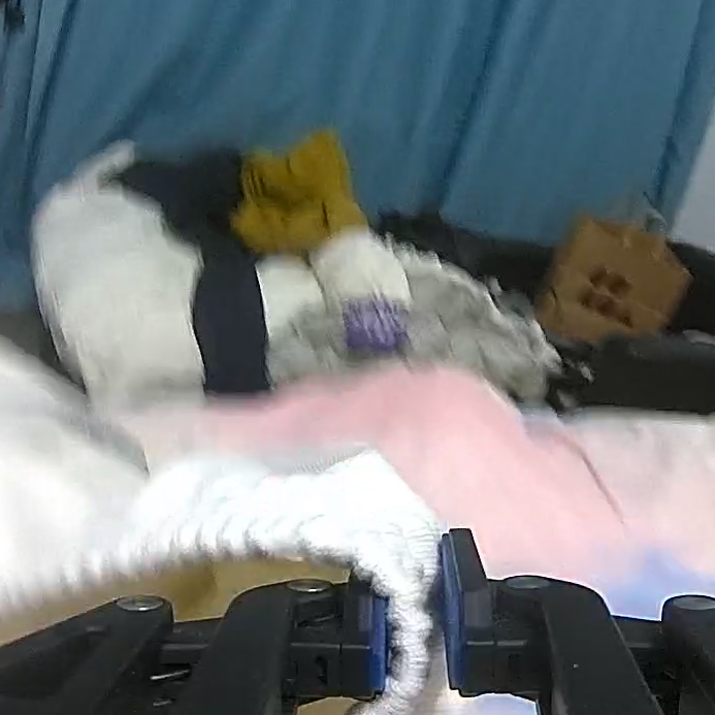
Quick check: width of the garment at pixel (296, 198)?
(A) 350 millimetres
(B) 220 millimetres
B
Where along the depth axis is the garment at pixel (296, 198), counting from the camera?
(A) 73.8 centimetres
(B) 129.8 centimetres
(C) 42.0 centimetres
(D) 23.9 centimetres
B
